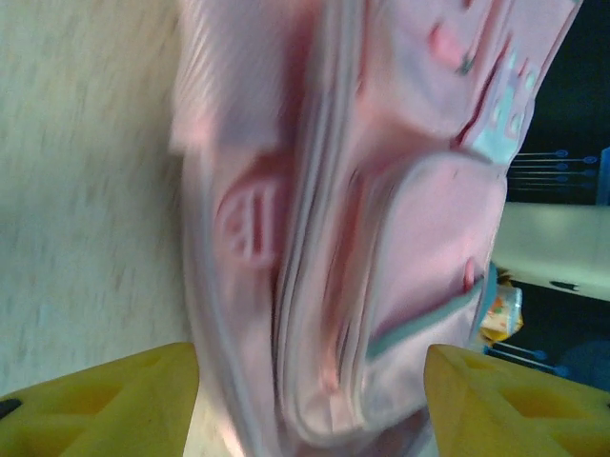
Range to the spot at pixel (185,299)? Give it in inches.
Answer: 7.1 in
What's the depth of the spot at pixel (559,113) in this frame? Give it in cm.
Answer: 54.8 cm
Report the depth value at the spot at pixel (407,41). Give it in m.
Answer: 0.153 m
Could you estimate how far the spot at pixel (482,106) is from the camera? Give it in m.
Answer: 0.229 m
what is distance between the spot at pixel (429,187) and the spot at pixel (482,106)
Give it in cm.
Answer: 9.3 cm
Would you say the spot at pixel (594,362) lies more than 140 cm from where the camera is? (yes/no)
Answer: No
